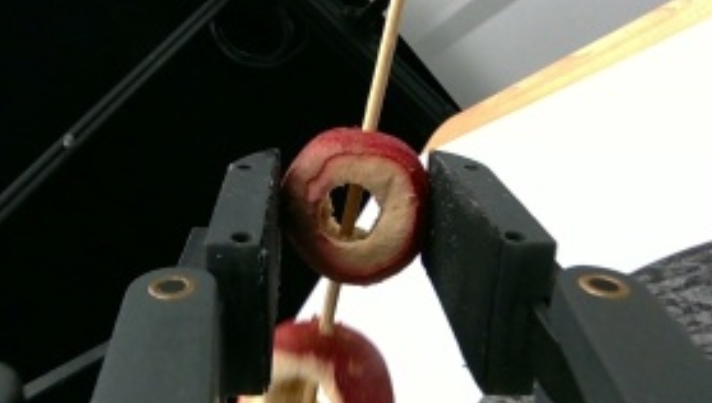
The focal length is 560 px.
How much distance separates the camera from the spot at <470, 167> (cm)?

10 cm or so.

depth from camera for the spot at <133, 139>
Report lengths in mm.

It's about 1215 mm away.

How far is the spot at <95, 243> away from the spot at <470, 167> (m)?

About 1.20 m apart.

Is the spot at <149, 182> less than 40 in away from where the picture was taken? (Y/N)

N.

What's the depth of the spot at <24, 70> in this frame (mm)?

It's roughly 1121 mm from the lens.

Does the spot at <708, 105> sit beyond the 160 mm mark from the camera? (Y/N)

Y.

